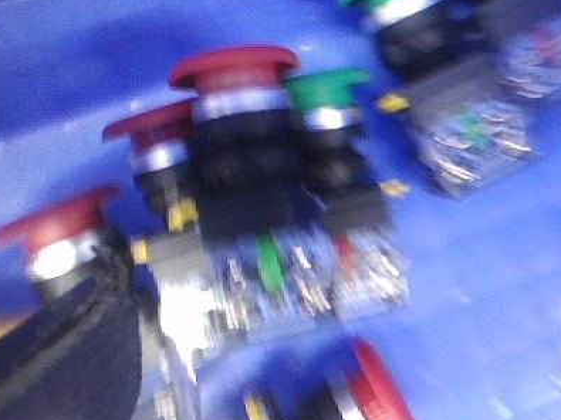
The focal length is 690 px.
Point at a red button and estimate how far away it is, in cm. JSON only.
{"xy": [73, 216], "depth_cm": 19.9}
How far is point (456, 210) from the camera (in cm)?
25.3
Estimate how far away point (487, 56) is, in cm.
22.7
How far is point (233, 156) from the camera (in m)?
0.19
